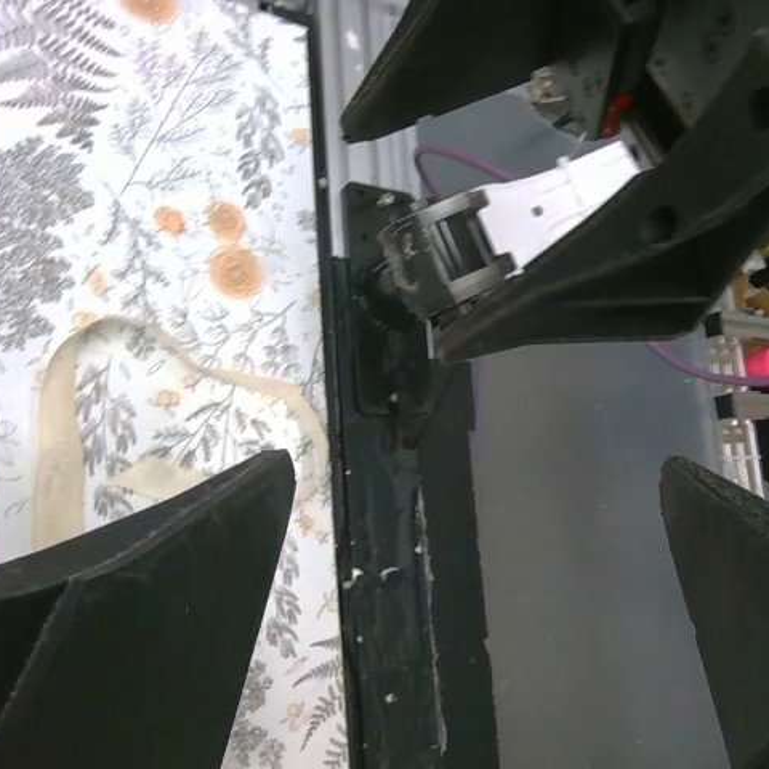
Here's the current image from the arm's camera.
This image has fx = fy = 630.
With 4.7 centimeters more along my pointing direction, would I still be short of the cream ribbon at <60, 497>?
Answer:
yes
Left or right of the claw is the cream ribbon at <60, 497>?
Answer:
left
